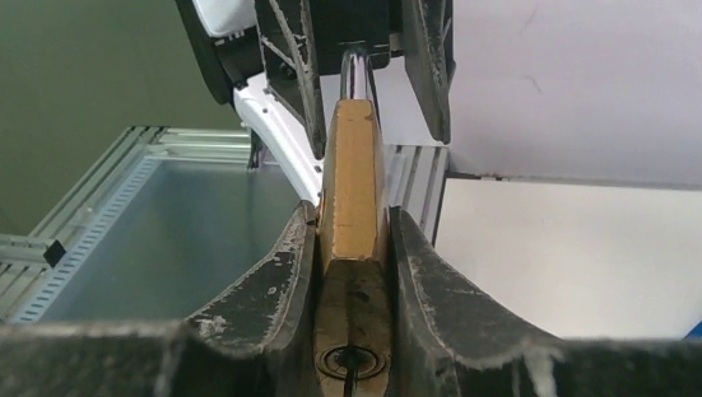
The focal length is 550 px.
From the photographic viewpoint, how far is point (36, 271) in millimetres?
759

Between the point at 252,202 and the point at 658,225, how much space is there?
537 mm

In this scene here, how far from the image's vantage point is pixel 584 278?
62.6cm

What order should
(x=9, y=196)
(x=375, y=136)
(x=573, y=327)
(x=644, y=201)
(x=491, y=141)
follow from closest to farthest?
(x=375, y=136) → (x=573, y=327) → (x=644, y=201) → (x=491, y=141) → (x=9, y=196)

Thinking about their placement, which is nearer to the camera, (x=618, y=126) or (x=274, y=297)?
(x=274, y=297)

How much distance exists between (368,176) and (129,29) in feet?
3.65

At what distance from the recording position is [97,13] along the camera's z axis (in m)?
1.08

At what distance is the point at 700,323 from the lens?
21.86 inches

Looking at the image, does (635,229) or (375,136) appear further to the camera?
(635,229)

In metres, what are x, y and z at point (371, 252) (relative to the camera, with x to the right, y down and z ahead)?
(0.004, 0.010, 0.106)

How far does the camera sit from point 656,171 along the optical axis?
765 millimetres

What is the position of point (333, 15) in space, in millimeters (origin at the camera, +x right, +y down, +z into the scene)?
(-8, -84, 247)

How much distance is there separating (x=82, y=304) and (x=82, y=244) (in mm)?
115

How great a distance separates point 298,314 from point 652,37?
706 millimetres

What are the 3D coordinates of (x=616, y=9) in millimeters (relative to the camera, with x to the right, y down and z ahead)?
(316, -226, 630)

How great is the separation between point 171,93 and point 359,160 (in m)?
1.10

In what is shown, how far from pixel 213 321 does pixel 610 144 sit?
0.78m

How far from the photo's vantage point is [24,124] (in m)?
1.38

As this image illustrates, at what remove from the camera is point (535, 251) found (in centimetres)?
66.5

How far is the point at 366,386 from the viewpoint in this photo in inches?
4.95

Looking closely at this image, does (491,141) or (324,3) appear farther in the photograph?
(491,141)

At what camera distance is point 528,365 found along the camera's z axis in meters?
0.03

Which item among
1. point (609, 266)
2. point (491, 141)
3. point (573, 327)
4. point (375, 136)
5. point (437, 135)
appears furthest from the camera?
point (491, 141)
